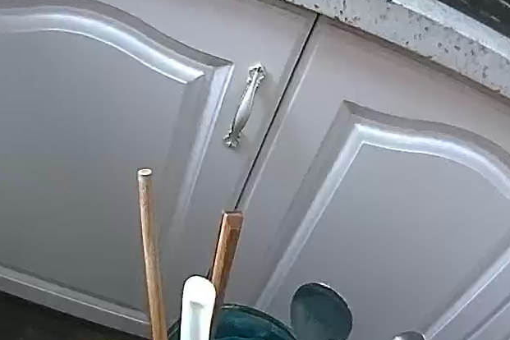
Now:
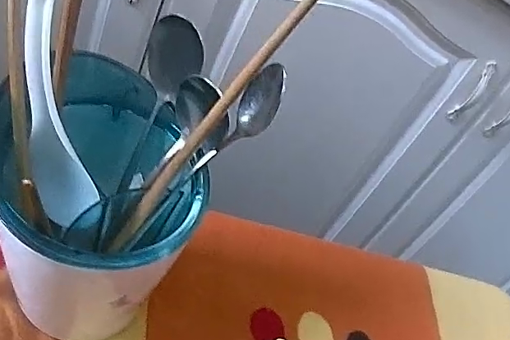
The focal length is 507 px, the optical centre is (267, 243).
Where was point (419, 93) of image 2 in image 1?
[508, 232]
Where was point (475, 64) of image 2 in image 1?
out of view
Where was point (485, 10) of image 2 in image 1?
out of view
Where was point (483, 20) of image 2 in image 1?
out of view
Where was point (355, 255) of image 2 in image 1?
out of view
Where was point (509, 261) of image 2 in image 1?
out of view
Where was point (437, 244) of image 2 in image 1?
out of view
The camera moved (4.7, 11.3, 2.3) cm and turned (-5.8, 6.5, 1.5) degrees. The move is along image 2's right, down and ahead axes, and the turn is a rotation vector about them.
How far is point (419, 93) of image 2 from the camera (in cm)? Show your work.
Same point in image 1: (508, 232)
Lens distortion: too large to triangulate
Estimated depth ≈ 63.6 cm
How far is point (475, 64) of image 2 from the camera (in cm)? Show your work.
Same point in image 1: out of view, so can't triangulate
Estimated depth ≈ 59.3 cm
